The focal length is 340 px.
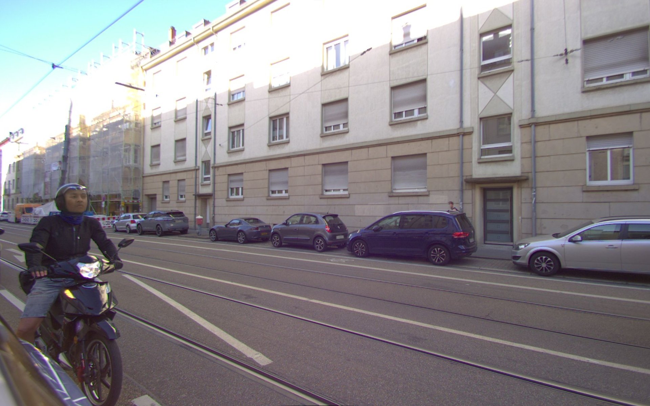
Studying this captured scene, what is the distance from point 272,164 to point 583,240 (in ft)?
51.9

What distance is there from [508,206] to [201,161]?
2069 centimetres

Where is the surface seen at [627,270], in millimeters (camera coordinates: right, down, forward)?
(7015, 1530, 7706)

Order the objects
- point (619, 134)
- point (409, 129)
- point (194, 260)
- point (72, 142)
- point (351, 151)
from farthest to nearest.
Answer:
point (72, 142) → point (351, 151) → point (409, 129) → point (619, 134) → point (194, 260)

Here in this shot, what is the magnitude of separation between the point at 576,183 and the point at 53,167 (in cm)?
5246

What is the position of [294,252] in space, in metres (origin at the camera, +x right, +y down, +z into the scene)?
(-1.05, 1.98, 13.65)

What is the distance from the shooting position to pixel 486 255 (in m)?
11.4

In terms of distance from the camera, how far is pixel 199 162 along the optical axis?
1014 inches

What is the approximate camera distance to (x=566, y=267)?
27.6 feet

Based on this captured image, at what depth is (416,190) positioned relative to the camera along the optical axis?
15.1 metres

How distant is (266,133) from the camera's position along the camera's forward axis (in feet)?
69.1

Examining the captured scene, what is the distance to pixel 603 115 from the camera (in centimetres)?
1100

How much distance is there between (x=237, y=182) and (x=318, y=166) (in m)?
7.19

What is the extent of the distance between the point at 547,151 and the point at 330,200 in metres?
9.68

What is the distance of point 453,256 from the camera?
34.3 ft

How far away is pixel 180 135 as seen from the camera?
2738 centimetres

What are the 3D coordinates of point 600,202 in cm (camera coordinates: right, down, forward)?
(914, 3, 1100)

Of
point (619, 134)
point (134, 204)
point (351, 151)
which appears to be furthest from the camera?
point (134, 204)

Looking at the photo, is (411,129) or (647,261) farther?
(411,129)

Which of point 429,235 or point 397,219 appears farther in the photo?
point 397,219

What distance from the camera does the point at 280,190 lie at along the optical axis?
20405mm

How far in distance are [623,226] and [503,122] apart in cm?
856

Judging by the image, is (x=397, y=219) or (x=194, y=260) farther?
(x=397, y=219)
